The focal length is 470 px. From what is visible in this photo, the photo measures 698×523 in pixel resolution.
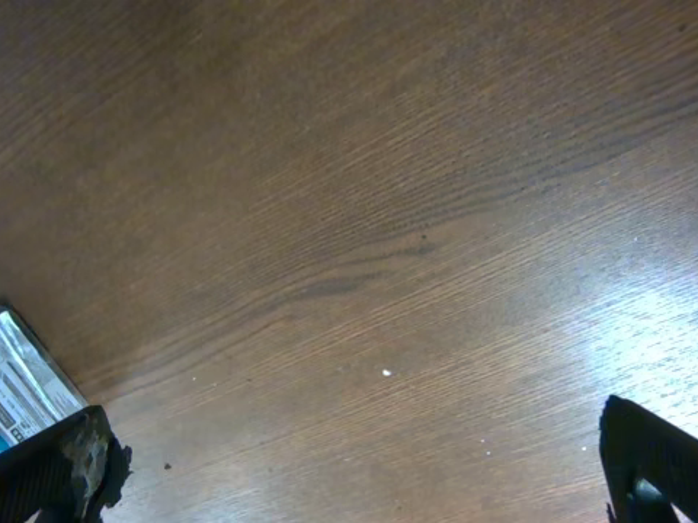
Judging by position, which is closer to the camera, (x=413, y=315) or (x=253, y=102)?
(x=253, y=102)

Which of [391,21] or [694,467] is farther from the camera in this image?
[391,21]

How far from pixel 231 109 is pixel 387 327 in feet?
0.524

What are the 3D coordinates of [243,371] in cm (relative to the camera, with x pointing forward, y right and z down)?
(31.5, -7.1, 7.4)

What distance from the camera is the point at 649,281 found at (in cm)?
26.9

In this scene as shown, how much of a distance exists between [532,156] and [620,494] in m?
0.207

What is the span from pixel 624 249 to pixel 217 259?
23.9 centimetres

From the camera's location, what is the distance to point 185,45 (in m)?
0.263

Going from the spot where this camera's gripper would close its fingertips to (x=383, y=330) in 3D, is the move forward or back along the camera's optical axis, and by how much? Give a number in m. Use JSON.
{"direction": "forward", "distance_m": 0.201}

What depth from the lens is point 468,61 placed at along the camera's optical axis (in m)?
0.249

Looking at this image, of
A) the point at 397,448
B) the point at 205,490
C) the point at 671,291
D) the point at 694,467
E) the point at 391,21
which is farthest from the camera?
the point at 205,490

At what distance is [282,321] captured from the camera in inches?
11.89

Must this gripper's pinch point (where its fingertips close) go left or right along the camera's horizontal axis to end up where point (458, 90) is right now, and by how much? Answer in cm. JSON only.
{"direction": "right", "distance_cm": 6.1}

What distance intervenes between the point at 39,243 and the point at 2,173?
0.050 metres

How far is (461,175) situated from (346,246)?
7.8cm

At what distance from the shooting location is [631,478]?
0.263ft

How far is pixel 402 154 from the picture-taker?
0.871 ft

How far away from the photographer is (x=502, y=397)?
0.299 m

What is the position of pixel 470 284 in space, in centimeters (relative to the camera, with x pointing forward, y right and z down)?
(28.1, 7.2, 1.3)

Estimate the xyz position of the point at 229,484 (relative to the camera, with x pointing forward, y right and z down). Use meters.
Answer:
(0.343, -0.088, 0.164)

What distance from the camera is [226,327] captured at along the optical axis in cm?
30.8

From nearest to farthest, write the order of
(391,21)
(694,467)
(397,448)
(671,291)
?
(694,467), (391,21), (671,291), (397,448)

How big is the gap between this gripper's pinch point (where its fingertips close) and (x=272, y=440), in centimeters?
25.5

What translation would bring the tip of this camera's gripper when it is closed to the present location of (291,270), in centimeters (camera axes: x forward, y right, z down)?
(19.7, -3.3, -2.9)

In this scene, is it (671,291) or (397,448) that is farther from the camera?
(397,448)

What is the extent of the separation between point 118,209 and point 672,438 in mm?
301

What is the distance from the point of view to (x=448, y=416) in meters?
0.307
